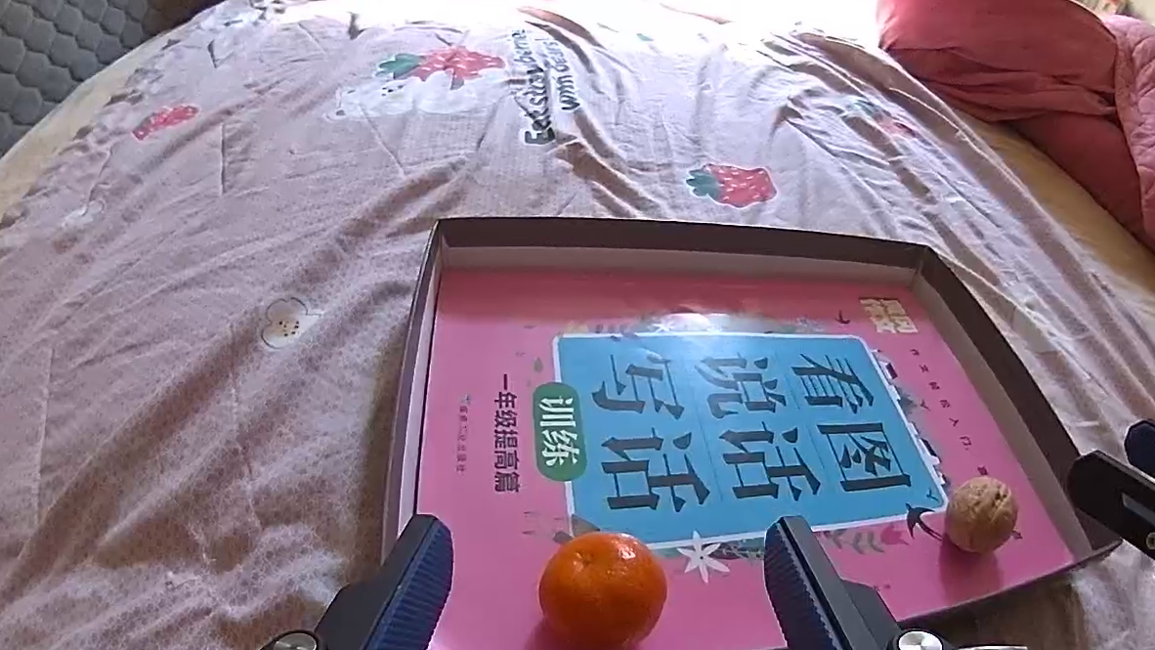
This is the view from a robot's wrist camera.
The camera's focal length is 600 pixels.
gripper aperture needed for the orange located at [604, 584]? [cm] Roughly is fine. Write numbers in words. Four centimetres
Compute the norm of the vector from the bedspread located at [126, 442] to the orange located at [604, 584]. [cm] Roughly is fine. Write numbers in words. Twenty-one centimetres
